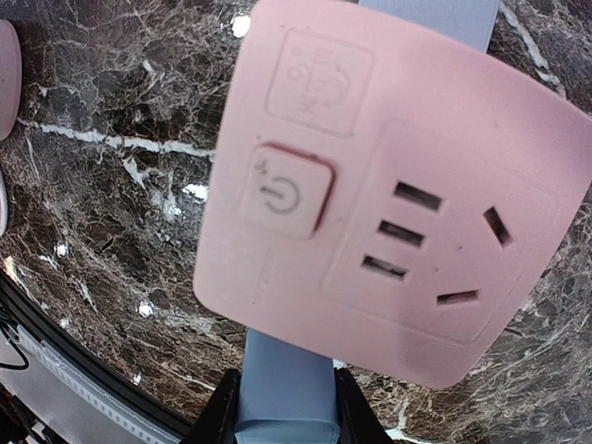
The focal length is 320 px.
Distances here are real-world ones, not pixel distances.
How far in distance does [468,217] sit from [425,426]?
210 mm

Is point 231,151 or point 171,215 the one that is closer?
point 231,151

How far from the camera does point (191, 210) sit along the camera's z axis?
156 mm

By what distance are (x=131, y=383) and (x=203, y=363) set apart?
10.8 cm

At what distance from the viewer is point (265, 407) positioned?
7.1 centimetres

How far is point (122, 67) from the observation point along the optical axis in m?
0.136

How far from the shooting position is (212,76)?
0.128m

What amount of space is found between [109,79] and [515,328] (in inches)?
10.14

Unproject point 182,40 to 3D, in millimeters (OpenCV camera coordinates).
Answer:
(-48, -84, 125)

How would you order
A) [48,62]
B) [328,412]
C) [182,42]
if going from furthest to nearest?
1. [48,62]
2. [182,42]
3. [328,412]

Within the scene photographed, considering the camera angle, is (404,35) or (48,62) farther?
(48,62)

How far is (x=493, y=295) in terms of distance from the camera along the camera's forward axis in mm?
45

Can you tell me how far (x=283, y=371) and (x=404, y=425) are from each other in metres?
0.164

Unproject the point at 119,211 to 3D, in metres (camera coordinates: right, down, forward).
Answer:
(-0.099, -0.007, 0.169)

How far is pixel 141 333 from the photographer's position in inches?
8.16

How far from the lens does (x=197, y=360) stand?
7.90 inches

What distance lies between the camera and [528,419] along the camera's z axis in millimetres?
156

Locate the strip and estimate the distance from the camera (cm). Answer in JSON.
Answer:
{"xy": [287, 388], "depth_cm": 7.5}
